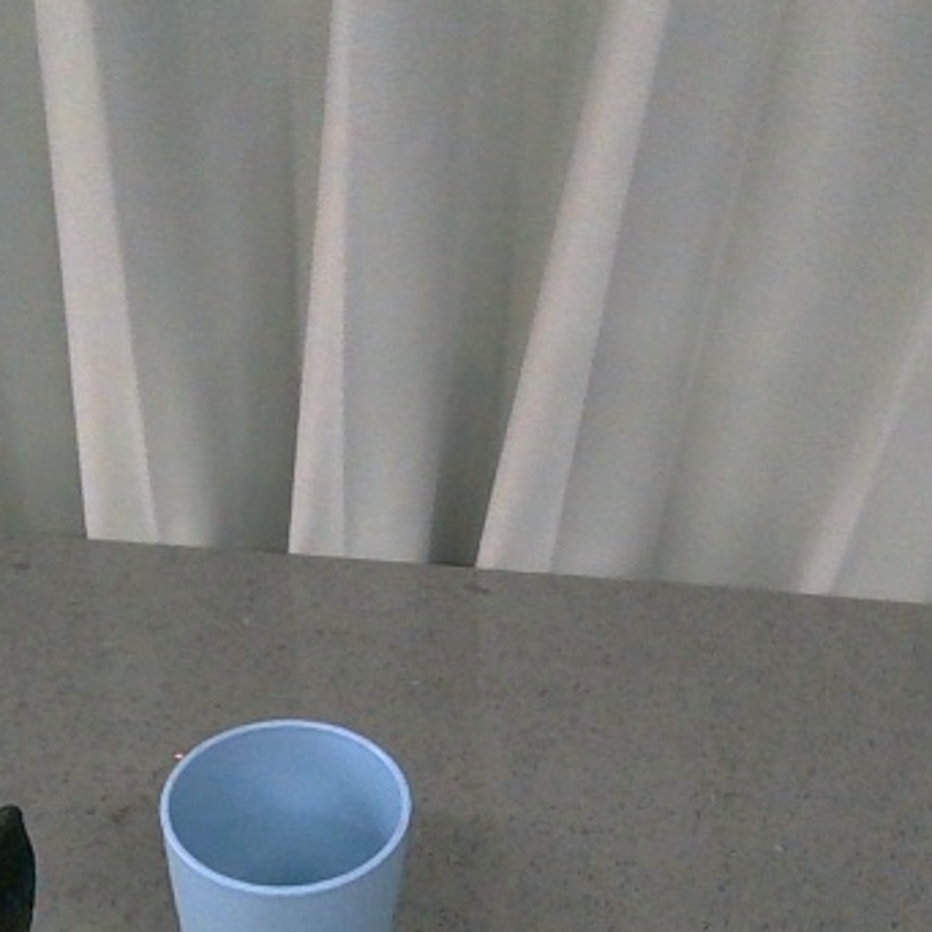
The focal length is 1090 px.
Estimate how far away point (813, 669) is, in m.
0.60
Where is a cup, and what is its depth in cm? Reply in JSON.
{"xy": [287, 810], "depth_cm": 38.9}
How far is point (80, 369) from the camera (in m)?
0.62
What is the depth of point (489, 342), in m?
0.61
